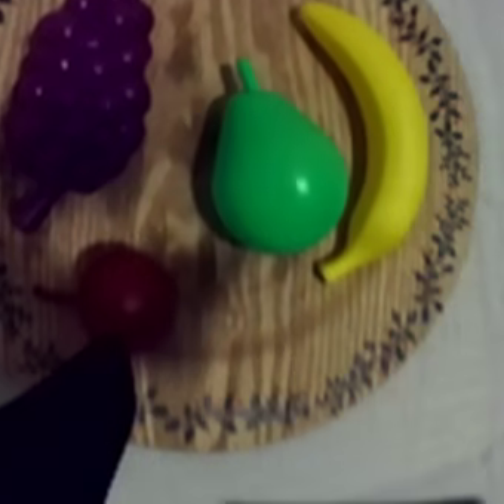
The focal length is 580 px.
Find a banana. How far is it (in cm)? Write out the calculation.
Location: (378, 125)
Edges: (360, 20), (378, 260)
Apparent span = √((378 − 360)² + (260 − 20)²) = 241 px
Actual span ≈ 13.6 cm
Distance = focal length × actual span / apparent span = 580 × 13.6 / 241 = 32.7 cm
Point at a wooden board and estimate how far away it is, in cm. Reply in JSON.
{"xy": [194, 8], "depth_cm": 30.1}
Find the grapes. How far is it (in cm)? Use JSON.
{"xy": [74, 86], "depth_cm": 22.7}
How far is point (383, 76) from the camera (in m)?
0.31
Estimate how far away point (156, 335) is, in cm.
25.4
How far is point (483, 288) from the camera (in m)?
0.39
